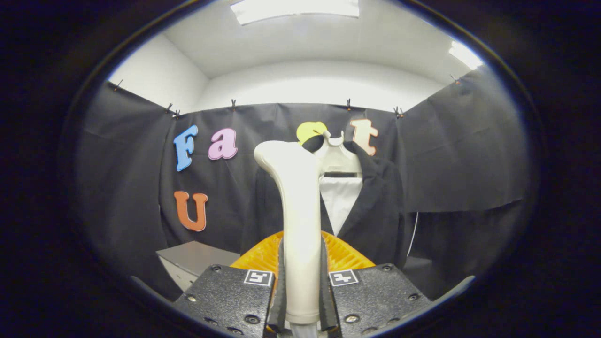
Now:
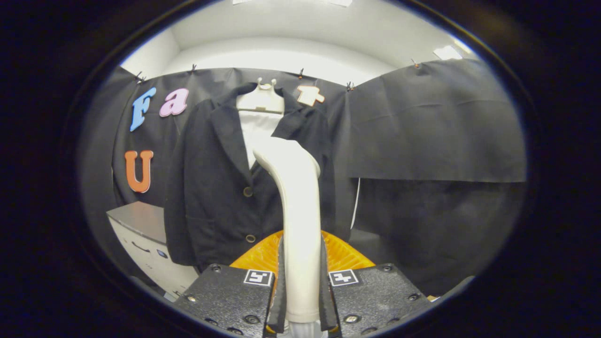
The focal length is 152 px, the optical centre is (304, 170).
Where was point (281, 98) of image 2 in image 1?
[354, 155]
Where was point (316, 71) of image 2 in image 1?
[363, 100]
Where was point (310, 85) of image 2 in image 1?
[361, 117]
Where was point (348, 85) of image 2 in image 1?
[396, 111]
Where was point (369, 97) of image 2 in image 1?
[421, 125]
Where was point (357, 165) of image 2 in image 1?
[416, 199]
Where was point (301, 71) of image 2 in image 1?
[348, 102]
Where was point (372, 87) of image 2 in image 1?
[422, 113]
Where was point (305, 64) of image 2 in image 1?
[349, 92]
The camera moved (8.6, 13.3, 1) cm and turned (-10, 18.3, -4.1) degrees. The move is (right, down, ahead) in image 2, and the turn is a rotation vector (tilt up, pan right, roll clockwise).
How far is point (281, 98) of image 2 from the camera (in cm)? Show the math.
In image 1: (354, 155)
Lens distortion: too large to triangulate
Estimated depth ~ 39.8 cm
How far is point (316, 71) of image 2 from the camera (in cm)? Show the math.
In image 1: (363, 100)
Lens distortion: too large to triangulate
Estimated depth ~ 92.9 cm
